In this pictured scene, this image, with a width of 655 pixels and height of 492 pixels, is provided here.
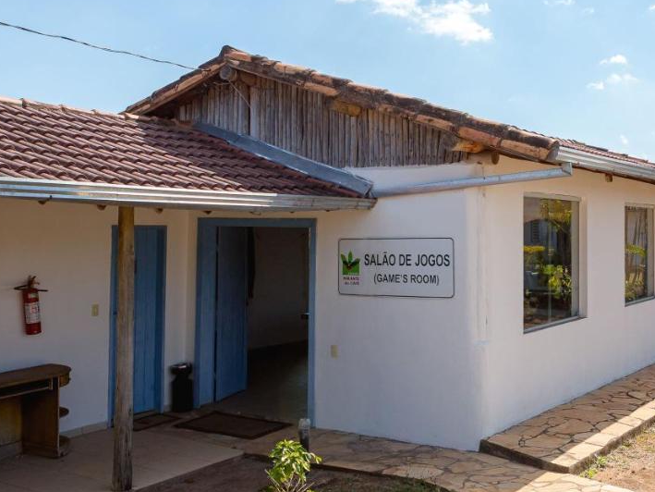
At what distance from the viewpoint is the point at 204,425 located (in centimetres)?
849

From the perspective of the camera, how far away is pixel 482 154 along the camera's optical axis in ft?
22.0

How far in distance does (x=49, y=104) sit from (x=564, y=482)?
21.5ft

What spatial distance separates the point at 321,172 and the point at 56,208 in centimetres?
275

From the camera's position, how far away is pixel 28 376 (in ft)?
23.9

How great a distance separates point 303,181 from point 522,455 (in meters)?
3.47

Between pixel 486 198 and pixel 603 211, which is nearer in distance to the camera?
pixel 486 198

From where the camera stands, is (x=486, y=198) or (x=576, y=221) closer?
(x=486, y=198)

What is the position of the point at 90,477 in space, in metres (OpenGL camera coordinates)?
(-2.05, -2.02, -6.84)

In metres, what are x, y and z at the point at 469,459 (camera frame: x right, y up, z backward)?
(1.32, -1.96, -6.64)

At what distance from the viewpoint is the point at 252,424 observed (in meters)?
8.45

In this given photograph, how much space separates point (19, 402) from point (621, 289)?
727cm

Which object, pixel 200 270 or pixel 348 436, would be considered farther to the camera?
pixel 200 270

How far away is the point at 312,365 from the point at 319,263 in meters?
1.13

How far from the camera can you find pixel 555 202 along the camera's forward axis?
807 centimetres

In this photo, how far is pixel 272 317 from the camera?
14.1m

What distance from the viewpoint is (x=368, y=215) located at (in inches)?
296

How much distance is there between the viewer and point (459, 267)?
6806mm

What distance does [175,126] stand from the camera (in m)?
9.28

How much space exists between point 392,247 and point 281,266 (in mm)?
7221

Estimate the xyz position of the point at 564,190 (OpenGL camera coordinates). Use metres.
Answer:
(2.74, 0.63, -7.99)
